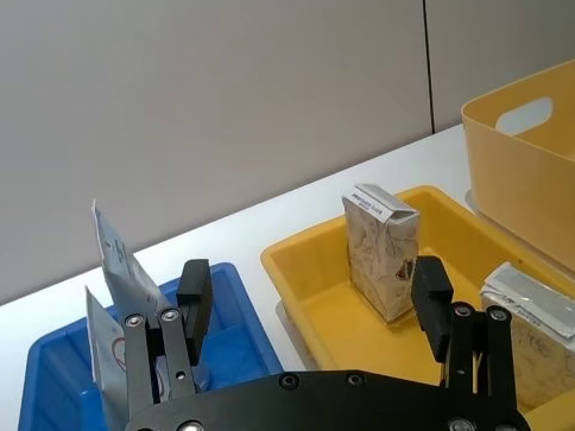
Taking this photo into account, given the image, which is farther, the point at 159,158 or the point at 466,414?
the point at 159,158

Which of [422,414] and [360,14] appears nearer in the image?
[422,414]

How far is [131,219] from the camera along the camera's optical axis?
573 mm

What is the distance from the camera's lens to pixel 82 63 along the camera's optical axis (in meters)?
0.47

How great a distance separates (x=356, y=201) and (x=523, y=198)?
0.586 feet

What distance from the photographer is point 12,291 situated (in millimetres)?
545

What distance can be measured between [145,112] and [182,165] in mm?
79

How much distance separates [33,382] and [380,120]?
1.762ft

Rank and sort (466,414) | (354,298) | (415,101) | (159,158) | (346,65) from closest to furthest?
(466,414)
(354,298)
(159,158)
(346,65)
(415,101)

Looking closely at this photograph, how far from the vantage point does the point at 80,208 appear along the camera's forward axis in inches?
21.19

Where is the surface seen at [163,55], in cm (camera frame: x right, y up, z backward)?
(-13.4, 17.3, -50.6)

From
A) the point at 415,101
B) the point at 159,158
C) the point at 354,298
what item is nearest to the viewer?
the point at 354,298

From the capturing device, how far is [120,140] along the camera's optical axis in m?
0.53

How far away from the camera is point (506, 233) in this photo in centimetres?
49.0

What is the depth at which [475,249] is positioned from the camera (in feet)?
1.35

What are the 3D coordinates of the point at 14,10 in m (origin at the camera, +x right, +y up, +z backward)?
(-0.249, 0.188, -0.429)

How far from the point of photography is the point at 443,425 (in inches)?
4.32

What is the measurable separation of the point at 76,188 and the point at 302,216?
26.8cm

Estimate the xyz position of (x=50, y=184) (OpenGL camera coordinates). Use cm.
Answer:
(-25.8, 3.4, -51.1)

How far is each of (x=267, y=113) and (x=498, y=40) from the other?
0.40 m

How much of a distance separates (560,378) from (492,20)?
604 mm

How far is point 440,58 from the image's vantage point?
0.68m
